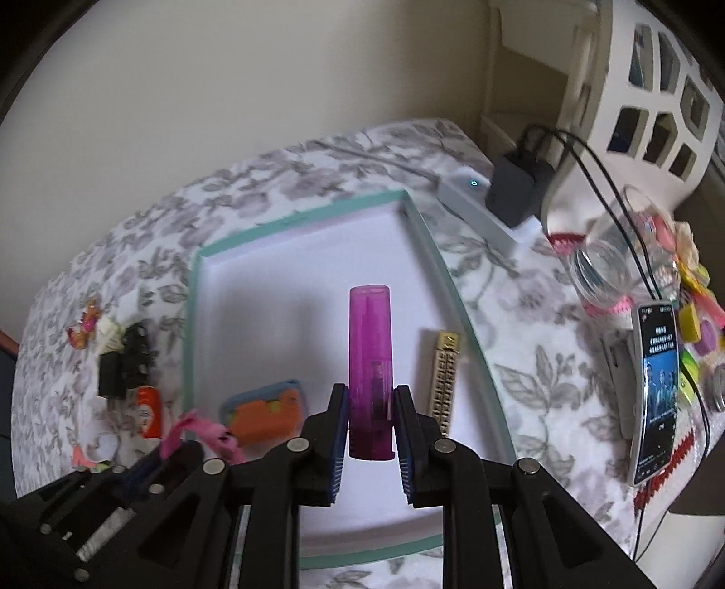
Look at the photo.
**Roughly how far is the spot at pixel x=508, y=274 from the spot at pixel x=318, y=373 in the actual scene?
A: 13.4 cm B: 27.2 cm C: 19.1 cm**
C

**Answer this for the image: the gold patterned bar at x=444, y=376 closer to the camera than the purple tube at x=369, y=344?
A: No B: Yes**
A

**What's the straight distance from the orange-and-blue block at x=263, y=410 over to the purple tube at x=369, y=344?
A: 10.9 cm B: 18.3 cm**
A

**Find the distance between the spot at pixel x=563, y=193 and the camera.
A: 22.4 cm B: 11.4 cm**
A

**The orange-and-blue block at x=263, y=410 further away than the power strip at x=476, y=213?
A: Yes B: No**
B

